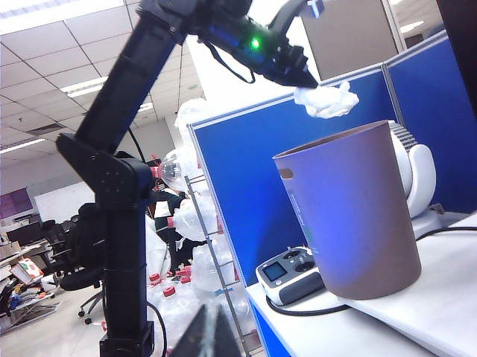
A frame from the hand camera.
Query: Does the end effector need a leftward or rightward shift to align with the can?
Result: right
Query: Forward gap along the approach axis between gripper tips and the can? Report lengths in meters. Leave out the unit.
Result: 0.348
